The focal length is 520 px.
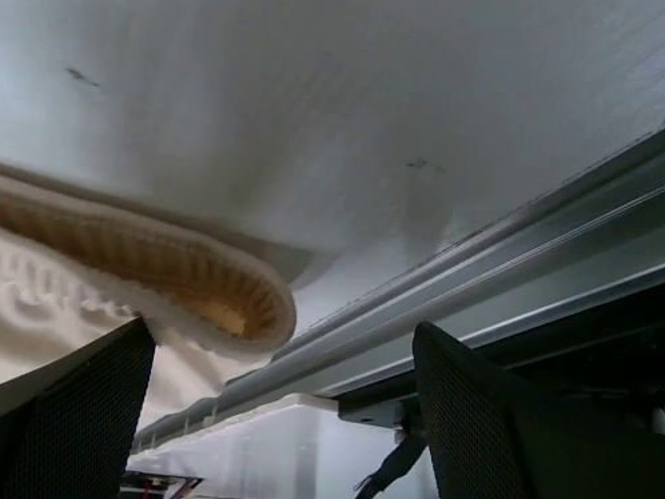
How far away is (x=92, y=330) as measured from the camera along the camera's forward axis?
0.149 meters

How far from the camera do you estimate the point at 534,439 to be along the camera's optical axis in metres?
0.072

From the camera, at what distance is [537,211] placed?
0.141 metres

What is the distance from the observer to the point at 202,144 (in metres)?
0.093

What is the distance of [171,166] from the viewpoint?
0.098 meters

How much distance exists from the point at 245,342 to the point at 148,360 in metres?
0.027

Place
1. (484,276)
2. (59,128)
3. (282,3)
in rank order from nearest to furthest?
(282,3)
(59,128)
(484,276)

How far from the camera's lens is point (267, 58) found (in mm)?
76

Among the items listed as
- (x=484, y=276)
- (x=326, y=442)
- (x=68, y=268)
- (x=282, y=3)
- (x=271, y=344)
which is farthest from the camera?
(x=326, y=442)

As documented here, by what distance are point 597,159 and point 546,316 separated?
75 millimetres

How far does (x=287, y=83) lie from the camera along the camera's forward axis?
0.080 m

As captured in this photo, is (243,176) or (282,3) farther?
(243,176)

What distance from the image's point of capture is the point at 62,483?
8.9 cm

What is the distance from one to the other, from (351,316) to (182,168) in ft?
0.356

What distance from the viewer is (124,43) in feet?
0.242

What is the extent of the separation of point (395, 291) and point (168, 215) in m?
0.088

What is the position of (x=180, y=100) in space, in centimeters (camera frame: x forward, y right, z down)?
(8.3, -2.4, -2.4)

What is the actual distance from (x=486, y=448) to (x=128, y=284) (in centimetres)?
9.2

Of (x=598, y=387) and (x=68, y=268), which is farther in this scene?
(x=598, y=387)

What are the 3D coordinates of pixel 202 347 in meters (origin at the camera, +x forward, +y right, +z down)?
(0.142, -0.036, 0.027)

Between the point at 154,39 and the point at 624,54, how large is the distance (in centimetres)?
6.5

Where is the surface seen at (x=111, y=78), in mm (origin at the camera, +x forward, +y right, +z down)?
(79, -34, -26)

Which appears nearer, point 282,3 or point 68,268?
point 282,3
